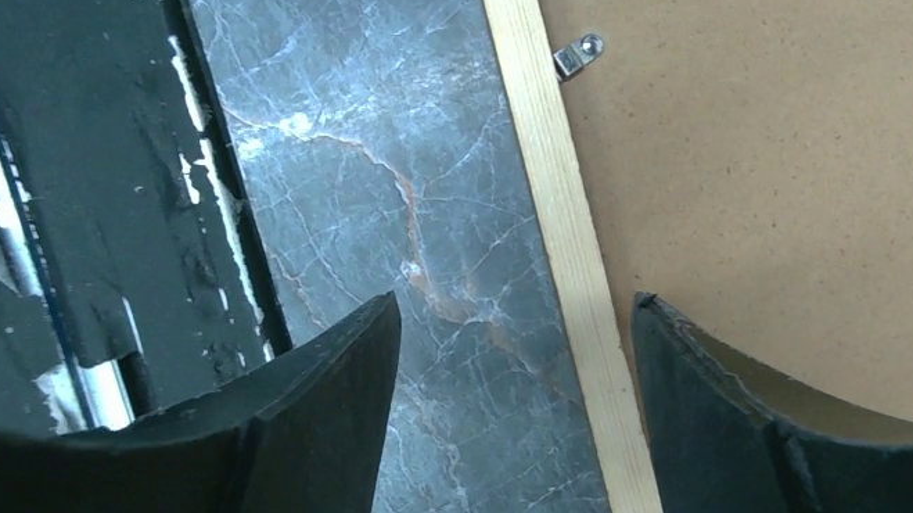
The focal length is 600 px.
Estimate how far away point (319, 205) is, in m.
0.187
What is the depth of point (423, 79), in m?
0.186
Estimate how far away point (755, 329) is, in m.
0.184
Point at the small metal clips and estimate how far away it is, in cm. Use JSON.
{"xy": [577, 54], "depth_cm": 17.5}
